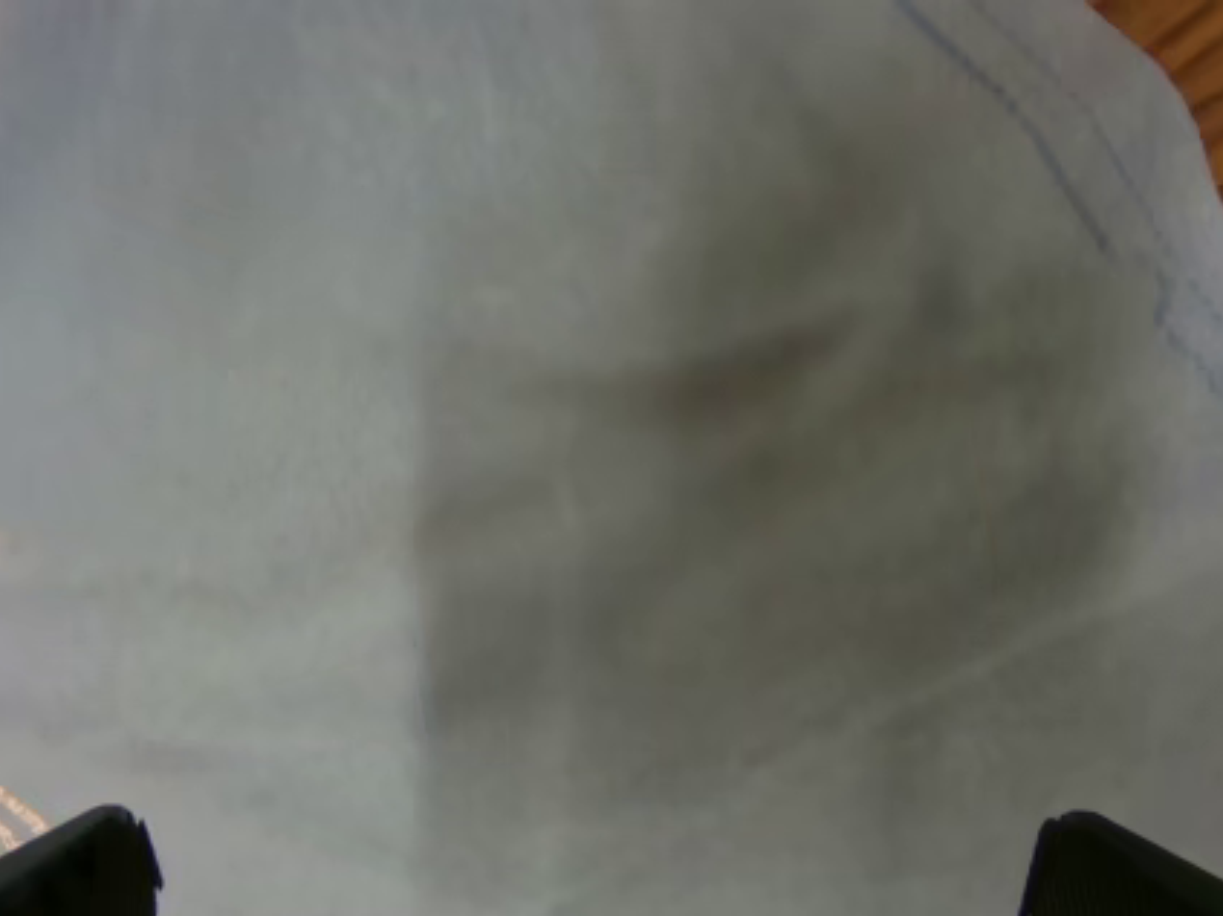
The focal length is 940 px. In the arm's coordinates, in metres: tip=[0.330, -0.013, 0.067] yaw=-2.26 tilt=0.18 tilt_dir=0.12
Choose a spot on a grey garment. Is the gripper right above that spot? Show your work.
Grey garment: pixel (562, 452)
Going straight down, the gripper lands at: (646, 586)
Offset right in the picture ≈ -0.015 m
Offset up in the picture ≈ 0.024 m
Picture right, in the arm's axes = (cos(yaw), sin(yaw)) = (cos(-2.26), sin(-2.26)) = (-0.636, -0.772)
Picture up, in the arm's axes = (-sin(yaw), cos(yaw)) = (0.772, -0.636)
Move = offset right × picture right + offset up × picture up = -0.015 × (-0.636, -0.772) + 0.024 × (0.772, -0.636) = (0.028, -0.004) m
New position = tip + move = (0.330, -0.013) + (0.028, -0.004) = (0.358, -0.017) m
Length of the move = √(0.028² + (-0.004)²) = 0.028 m
Lined up (within 0.02 m)? 0.028 ≥ 0.02, so no
